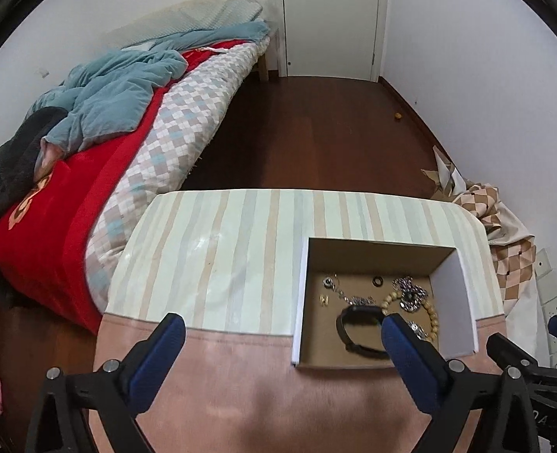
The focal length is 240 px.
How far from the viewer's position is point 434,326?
224 millimetres

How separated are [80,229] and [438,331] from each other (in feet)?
1.718

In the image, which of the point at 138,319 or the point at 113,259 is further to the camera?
the point at 113,259

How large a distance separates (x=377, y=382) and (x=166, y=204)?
39.5 centimetres

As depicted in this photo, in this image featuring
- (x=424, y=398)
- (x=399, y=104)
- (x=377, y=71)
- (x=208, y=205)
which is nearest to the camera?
(x=424, y=398)

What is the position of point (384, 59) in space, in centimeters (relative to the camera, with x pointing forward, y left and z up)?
(163.4, -94.6, 154.5)

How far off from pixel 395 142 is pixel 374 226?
3.808 feet

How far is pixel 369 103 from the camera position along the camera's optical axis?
1.536 meters

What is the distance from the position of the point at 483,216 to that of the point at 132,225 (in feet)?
2.905

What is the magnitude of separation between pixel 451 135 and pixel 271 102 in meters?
1.192

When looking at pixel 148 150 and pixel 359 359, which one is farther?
pixel 148 150

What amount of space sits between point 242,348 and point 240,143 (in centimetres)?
116.4

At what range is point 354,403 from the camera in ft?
0.619

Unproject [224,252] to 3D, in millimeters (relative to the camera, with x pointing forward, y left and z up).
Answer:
(307, 71, -33)

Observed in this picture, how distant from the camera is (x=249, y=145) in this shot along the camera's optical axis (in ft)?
3.976

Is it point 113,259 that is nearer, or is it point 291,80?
point 113,259

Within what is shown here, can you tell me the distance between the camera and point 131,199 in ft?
1.171

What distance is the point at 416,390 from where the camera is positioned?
6.4 cm

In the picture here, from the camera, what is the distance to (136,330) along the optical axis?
243mm

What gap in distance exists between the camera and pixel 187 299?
26.9cm

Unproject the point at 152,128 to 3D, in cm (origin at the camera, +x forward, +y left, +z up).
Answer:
(49.2, 30.7, 24.5)

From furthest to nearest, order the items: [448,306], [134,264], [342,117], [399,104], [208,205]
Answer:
[399,104]
[342,117]
[208,205]
[134,264]
[448,306]

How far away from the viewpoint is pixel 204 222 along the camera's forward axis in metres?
0.339
